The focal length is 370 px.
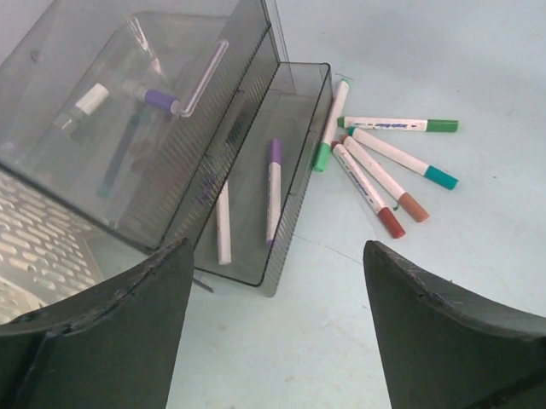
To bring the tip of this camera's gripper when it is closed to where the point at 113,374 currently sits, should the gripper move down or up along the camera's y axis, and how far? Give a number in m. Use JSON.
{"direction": "down", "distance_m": 0.021}

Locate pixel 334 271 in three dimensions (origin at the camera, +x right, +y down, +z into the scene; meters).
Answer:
(0.058, 0.063, 0.343)

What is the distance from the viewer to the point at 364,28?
46.3 cm

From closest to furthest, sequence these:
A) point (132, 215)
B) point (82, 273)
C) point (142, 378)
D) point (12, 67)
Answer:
point (142, 378)
point (132, 215)
point (12, 67)
point (82, 273)

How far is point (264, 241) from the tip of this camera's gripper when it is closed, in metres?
0.218

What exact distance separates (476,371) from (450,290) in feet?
0.096

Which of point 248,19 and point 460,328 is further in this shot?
point 248,19

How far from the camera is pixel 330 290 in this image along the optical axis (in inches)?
13.22

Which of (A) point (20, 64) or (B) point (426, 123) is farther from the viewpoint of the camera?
(B) point (426, 123)

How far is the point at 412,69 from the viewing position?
42.0 centimetres

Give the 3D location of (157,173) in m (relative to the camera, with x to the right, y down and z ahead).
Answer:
(-0.077, -0.021, 0.245)

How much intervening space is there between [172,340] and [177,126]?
0.530 feet

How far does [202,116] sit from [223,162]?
0.200 ft

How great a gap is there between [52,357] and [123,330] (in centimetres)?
2.8

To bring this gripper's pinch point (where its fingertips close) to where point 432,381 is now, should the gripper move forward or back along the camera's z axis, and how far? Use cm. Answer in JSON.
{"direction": "back", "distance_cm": 6.5}

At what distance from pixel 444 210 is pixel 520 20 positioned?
26.4 cm

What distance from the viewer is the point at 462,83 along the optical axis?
398 mm

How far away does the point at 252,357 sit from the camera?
0.326 meters

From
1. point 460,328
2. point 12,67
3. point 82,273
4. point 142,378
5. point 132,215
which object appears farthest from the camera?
point 82,273

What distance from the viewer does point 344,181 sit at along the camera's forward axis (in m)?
0.380

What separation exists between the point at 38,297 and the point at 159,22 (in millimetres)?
282

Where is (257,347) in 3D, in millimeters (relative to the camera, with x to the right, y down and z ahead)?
(-14, 128, 329)

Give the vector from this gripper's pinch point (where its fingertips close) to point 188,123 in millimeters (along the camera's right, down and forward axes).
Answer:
(-61, -76, 113)

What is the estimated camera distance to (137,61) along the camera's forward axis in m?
0.354

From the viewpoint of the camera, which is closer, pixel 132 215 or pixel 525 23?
pixel 132 215

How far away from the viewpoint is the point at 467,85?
0.396 m

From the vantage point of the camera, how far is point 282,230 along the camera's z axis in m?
0.325
